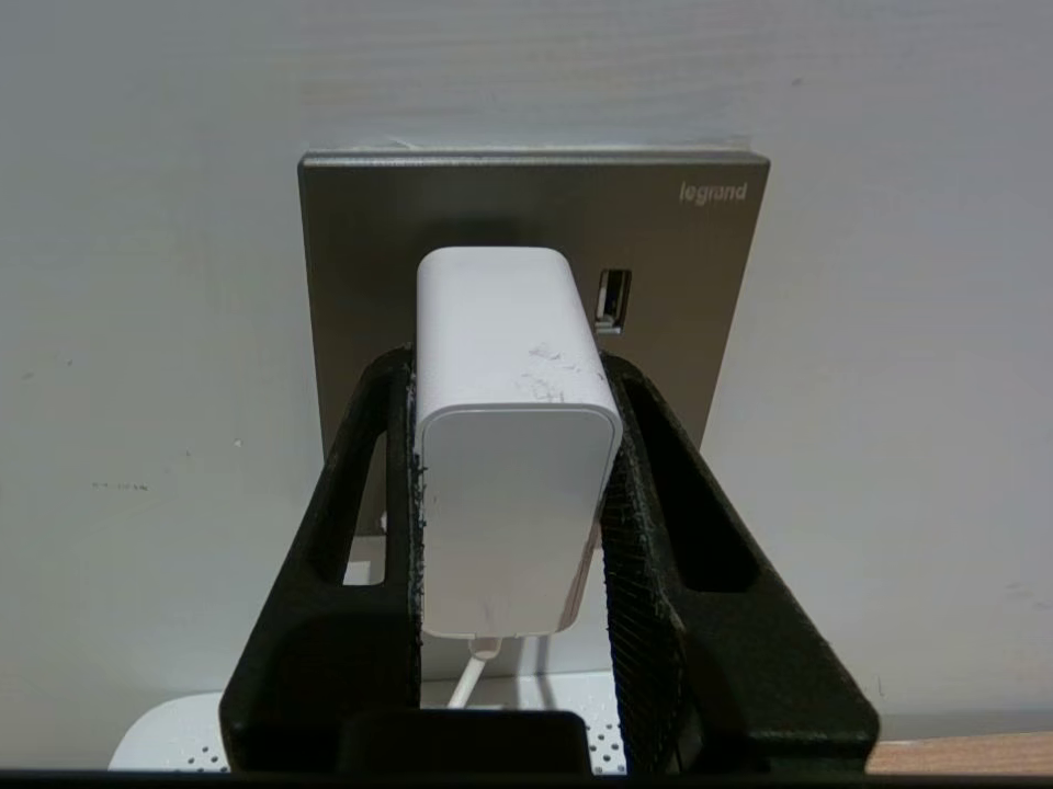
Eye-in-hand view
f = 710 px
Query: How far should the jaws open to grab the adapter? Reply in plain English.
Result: 3 cm wide.
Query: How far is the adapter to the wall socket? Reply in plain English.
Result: roughly 6 cm
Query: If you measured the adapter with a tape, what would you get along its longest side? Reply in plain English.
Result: About 8 cm.
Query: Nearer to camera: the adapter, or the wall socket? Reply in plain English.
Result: The adapter is nearer the lens.
